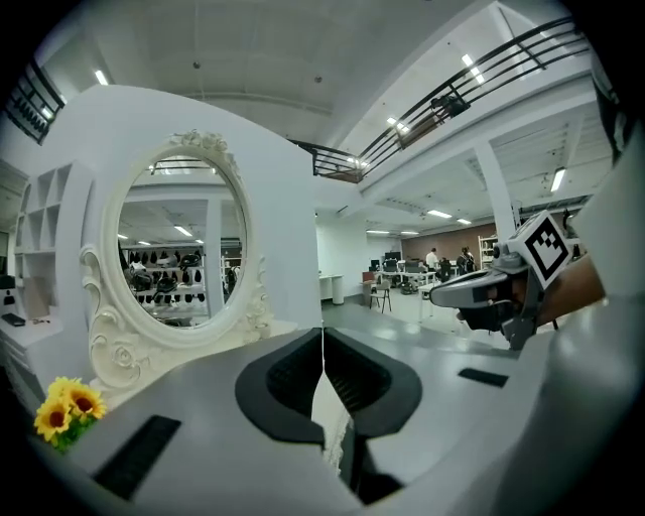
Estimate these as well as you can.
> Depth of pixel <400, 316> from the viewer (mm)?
3027
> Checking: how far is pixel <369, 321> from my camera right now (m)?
2.818
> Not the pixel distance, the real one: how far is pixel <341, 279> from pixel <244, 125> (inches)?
143.3
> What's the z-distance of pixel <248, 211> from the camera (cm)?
59.2
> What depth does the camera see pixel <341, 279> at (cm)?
393.8
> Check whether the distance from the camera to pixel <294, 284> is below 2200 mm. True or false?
True.
